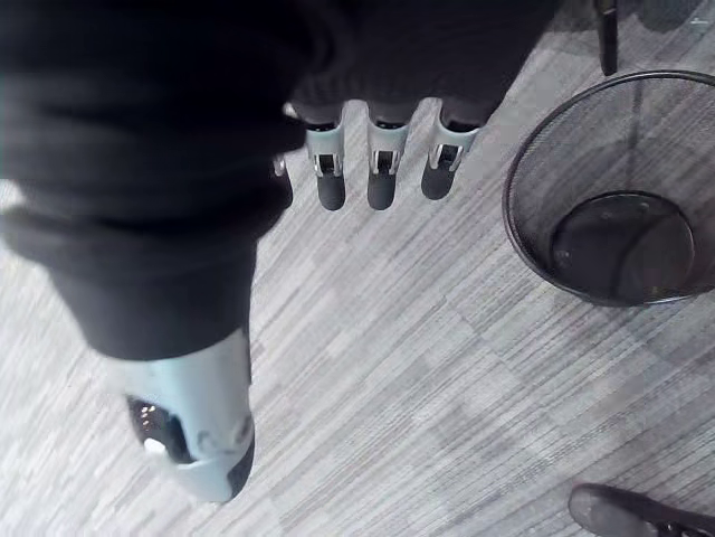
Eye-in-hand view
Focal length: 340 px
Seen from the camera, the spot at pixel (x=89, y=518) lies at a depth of 1257 millimetres.
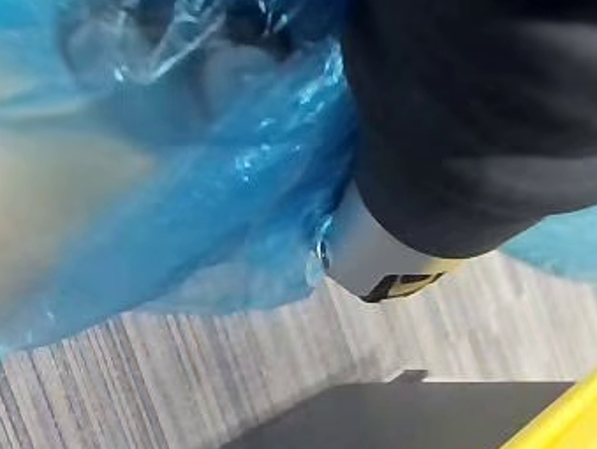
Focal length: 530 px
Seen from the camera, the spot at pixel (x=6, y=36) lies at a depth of 122 millimetres.
